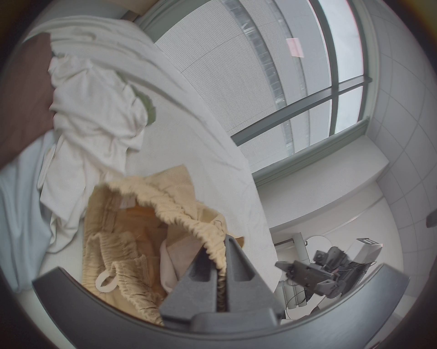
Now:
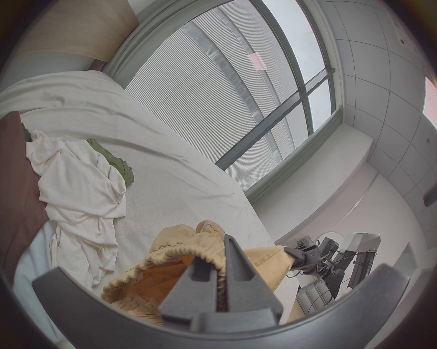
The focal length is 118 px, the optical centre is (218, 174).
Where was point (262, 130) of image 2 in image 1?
[281, 117]
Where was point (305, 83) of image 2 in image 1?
[339, 82]
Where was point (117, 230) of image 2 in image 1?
[128, 161]
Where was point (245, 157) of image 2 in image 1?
[260, 139]
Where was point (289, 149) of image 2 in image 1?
[304, 145]
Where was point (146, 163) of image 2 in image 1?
[168, 111]
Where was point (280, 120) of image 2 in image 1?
[303, 112]
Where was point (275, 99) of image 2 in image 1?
[303, 91]
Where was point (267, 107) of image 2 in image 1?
[293, 96]
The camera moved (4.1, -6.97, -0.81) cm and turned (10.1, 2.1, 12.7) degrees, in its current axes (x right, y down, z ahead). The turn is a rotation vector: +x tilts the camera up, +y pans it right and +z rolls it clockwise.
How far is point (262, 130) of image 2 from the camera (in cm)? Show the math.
Same point in image 1: (281, 117)
Lens distortion: too large to triangulate
Depth by eye ≈ 135.5 cm
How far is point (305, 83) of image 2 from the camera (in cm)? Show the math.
Same point in image 1: (339, 82)
Lens distortion: too large to triangulate
Depth by eye ≈ 118.0 cm
